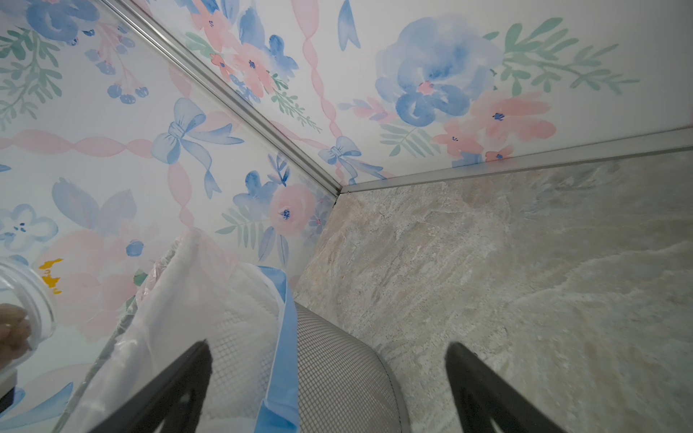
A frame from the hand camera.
Of the point at [272, 223] and the point at [329, 59], the one farther from the camera is the point at [272, 223].
Along the camera's viewing axis, the point at [559, 164] is 12in out.
From the viewpoint of this photo, the point at [343, 189] is 28in away.
In camera coordinates, the point at [512, 184] has a depth of 13in.
Along the camera's viewing axis, the point at [395, 153] is 19in out.
